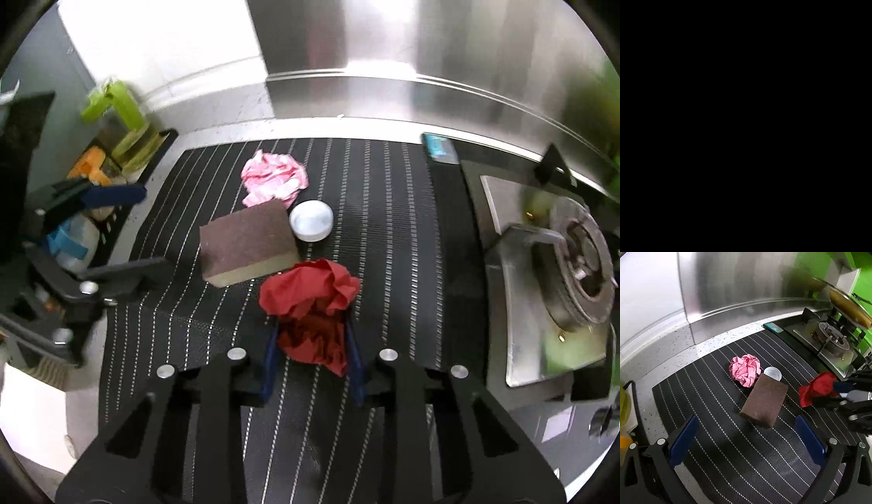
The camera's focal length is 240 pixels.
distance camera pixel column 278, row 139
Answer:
25.2 centimetres
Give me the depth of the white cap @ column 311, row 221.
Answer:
17.9 centimetres
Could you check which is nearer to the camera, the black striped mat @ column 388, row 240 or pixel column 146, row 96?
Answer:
The black striped mat @ column 388, row 240
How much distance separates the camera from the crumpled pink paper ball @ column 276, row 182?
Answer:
18.5 centimetres
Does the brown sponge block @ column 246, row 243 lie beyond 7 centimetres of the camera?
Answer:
Yes
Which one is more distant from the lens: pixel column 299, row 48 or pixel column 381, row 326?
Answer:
Pixel column 299, row 48
